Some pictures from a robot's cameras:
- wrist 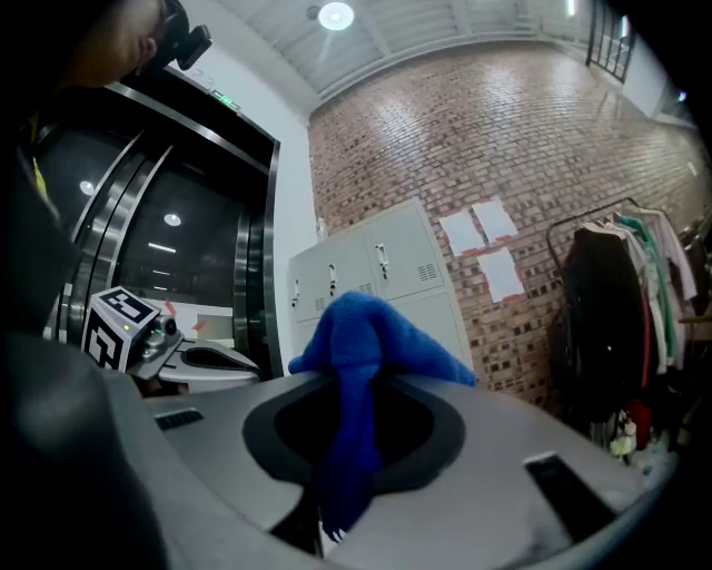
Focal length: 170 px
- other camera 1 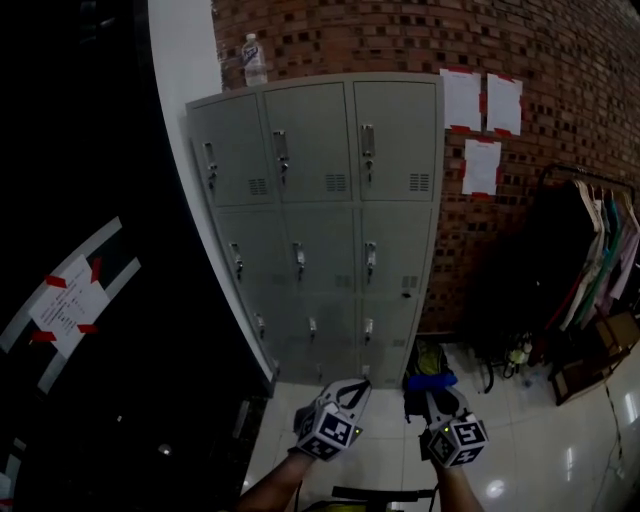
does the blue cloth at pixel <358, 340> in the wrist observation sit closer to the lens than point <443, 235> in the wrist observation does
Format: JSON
{"value": true}
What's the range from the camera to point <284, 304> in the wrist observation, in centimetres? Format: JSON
{"value_cm": 103.3}
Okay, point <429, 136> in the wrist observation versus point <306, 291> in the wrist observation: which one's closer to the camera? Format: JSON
{"value": "point <306, 291> in the wrist observation"}
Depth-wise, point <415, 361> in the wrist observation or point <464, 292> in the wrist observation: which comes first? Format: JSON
{"value": "point <415, 361> in the wrist observation"}
